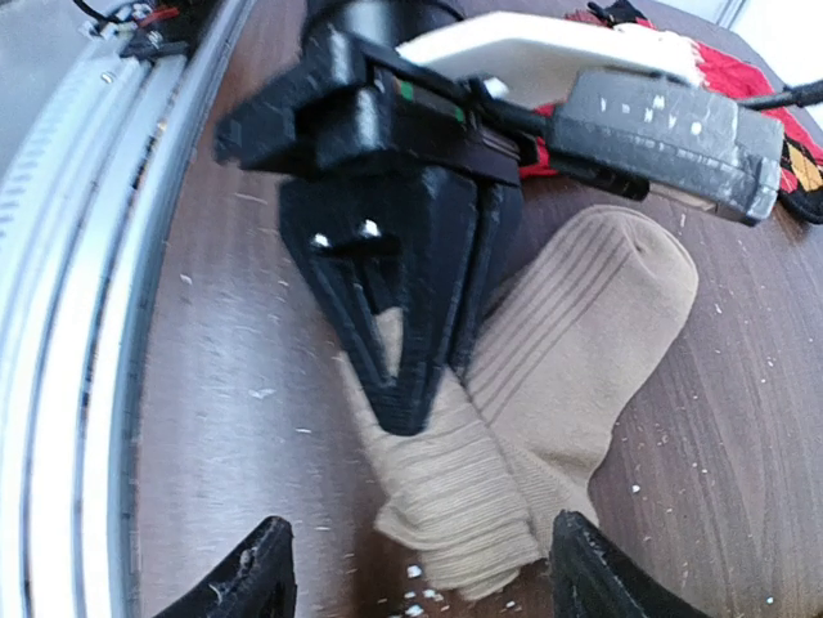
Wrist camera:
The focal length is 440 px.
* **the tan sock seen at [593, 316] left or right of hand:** Right.
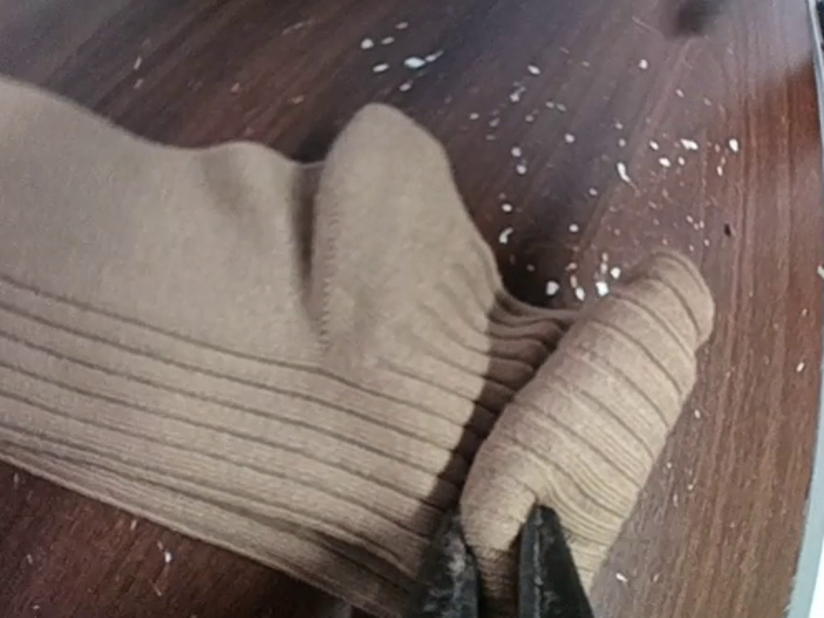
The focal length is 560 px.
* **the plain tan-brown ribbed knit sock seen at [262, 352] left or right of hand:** Left.
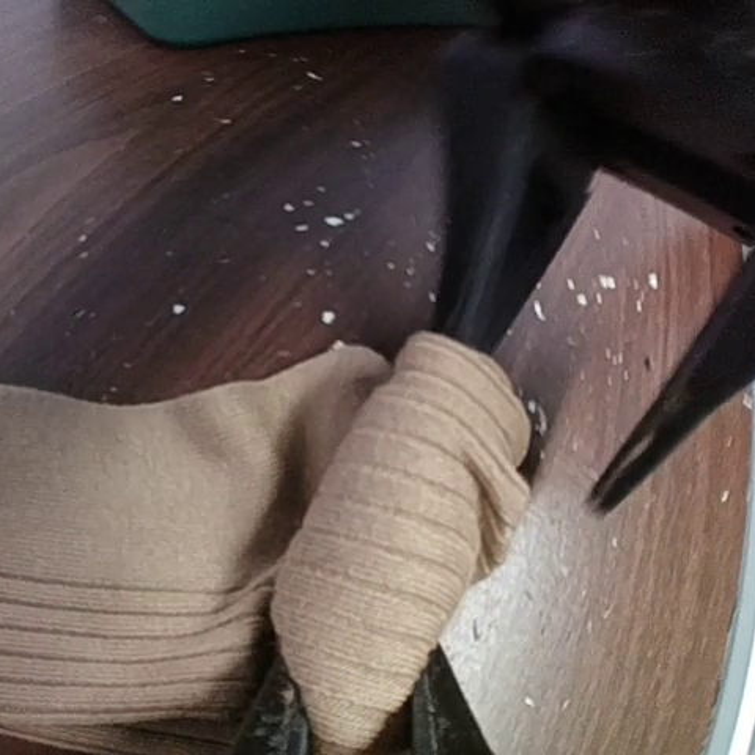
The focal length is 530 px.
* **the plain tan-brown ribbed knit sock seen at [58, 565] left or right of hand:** Left.
